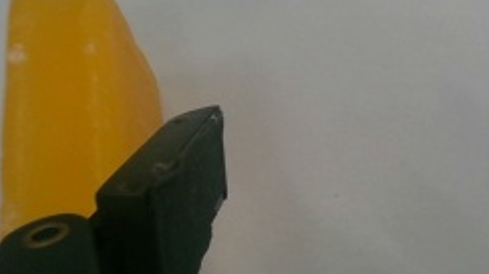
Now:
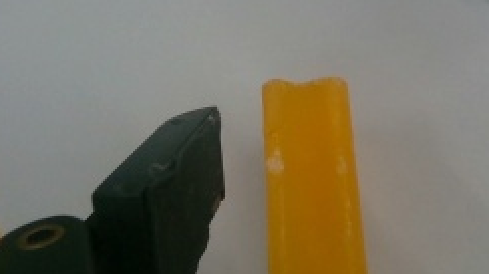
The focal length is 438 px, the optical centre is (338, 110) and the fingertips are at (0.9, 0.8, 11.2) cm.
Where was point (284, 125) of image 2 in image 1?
[32, 26]
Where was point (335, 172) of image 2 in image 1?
[87, 74]
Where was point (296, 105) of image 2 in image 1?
[48, 11]
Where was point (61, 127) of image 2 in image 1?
out of view
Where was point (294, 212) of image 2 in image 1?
[36, 96]
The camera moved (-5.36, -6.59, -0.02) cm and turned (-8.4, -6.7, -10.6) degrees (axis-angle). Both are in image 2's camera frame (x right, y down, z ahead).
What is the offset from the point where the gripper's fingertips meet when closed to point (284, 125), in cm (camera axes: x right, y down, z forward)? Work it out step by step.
In image 1: (32, 26)
Lens distortion: small
Corrected for the turn = (32, 26) rotated by (8.4, 6.7, 10.6) degrees = (116, -84)
Disparity in y = -84 − 125 = -209 px
Pixels from centre = -84 − 110 = -194 px
Depth = (focal length × move down − pixels from centre × move ahead) ÷ disparity = (438 × (-6.59) − (-194) × (-0.02)) ÷ (-209) = (-2886.42 − 3.88) ÷ (-209) = -2890.3 ÷ (-209) = 13.8 cm
Right of the camera = (x − centre x) × depth ÷ focal length = (284 − 338) × 13.8 ÷ 438 = -1.7 cm
Down from the camera = (y − centre y) × depth ÷ focal length = (125 − 110) × 13.8 ÷ 438 = 0.5 cm
From the fingertips = (right, down, depth) − fingertips = (-1.7, 0.5, 13.8) − (0.9, 0.8, 11.2) = (-2.6, -0.3, 2.6) cm
Between the fingers? no
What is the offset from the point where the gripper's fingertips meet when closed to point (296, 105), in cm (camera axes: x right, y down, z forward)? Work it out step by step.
In image 1: (48, 11)
Lens distortion: small
Corrected for the turn = (48, 11) rotated by (8.4, 6.7, 10.6) degrees = (132, -97)
Disparity in y = -97 − 105 = -202 px
Pixels from centre = -97 − 110 = -207 px
Depth = (focal length × move down − pixels from centre × move ahead) ÷ disparity = (438 × (-6.59) − (-207) × (-0.02)) ÷ (-202) = (-2886.42 − 4.14) ÷ (-202) = -2890.56 ÷ (-202) = 14.3 cm
Right of the camera = (x − centre x) × depth ÷ focal length = (296 − 338) × 14.3 ÷ 438 = -1.4 cm
Down from the camera = (y − centre y) × depth ÷ focal length = (105 − 110) × 14.3 ÷ 438 = -0.2 cm
From the fingertips = (right, down, depth) − fingertips = (-1.4, -0.2, 14.3) − (0.9, 0.8, 11.2) = (-2.3, -1.0, 3.1) cm
Between the fingers? no
